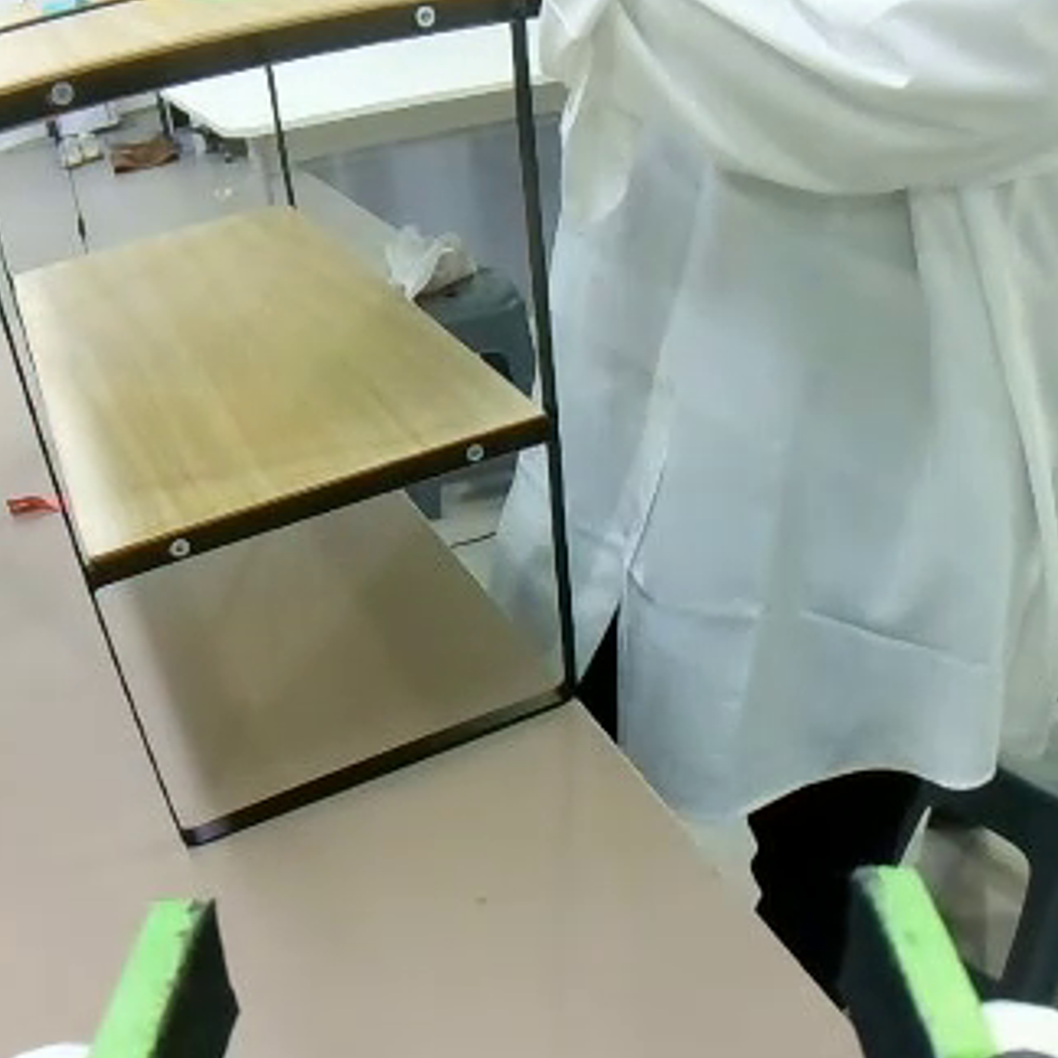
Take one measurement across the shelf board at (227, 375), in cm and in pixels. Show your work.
Actual size ≈ 19.6 cm
Endpoints: (49, 434), (418, 313)
Apparent size = √((418 - 49)² + (434 - 313)²) = 388 px
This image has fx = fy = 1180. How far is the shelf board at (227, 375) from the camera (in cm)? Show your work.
Distance from the camera = focal length · actual size / apparent size = 1180 · 19.6 / 388 = 59.6 cm
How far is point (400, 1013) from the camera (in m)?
0.444
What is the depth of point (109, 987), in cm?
45.6
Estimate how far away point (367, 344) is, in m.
0.573
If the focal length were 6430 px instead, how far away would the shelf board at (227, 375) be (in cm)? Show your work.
Distance from the camera = focal length · actual size / apparent size = 6430 · 19.6 / 388 = 324.8 cm
